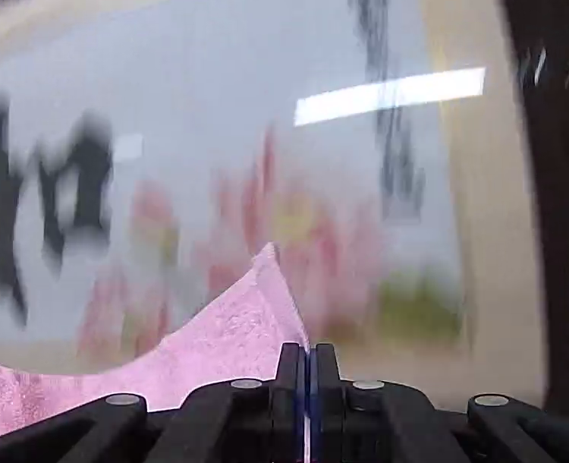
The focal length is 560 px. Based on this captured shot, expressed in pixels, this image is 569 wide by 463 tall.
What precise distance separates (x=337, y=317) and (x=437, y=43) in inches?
7.45

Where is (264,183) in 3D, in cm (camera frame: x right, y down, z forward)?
(-1.4, -3.3, 38.2)

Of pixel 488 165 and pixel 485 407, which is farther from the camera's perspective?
pixel 488 165

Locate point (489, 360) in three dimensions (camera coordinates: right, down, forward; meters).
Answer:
(0.131, 0.083, 0.339)

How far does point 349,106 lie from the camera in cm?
35.5

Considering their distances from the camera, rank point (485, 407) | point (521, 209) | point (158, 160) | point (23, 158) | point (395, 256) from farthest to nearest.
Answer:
point (23, 158)
point (158, 160)
point (395, 256)
point (521, 209)
point (485, 407)

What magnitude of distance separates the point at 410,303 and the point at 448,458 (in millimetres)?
292

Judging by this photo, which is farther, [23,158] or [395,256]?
[23,158]

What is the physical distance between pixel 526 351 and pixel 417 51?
20.2 cm

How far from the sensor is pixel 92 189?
432 mm

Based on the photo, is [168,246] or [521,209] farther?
[168,246]

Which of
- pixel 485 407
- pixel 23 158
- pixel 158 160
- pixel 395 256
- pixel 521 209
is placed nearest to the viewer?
pixel 485 407

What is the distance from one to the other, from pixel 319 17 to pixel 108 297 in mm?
267

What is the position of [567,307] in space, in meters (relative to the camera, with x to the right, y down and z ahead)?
(0.172, 0.047, 0.312)

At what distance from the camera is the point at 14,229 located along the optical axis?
468 mm

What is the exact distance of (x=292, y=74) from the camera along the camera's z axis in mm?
365

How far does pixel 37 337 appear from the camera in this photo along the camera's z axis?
472mm

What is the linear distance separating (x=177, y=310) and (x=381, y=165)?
0.608ft

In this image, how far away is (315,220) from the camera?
1.219 ft

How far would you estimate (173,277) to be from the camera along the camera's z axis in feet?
1.361

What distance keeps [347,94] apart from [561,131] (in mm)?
137

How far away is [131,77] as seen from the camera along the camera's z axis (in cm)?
40.9

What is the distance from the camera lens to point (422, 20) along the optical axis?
0.331m
